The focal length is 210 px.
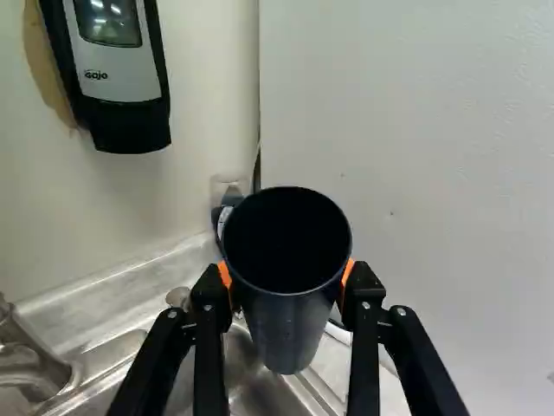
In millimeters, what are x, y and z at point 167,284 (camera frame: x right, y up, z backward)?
(-252, -147, -441)

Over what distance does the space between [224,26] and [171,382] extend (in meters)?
0.47

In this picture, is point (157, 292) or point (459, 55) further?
point (157, 292)

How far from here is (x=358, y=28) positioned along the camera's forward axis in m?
0.23

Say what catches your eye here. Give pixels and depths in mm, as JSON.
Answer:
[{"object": "soap dispenser", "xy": [121, 74], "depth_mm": 221}, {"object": "black cup", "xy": [287, 325], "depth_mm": 113}]

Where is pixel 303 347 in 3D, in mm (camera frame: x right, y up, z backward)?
(13, -91, -142)

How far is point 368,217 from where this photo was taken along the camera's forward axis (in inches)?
11.28

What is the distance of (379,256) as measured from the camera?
0.29 metres

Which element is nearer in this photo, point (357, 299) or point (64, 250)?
point (357, 299)

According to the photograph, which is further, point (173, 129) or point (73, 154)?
point (173, 129)

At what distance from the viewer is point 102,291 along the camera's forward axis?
36.3 centimetres

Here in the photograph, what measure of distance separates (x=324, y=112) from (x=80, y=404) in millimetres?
539

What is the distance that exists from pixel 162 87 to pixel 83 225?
0.26 meters

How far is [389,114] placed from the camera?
229mm

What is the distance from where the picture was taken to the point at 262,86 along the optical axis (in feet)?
1.21

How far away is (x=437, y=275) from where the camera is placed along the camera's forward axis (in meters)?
0.24

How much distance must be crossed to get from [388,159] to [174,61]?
34.9 cm

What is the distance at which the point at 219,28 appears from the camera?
1.106 feet
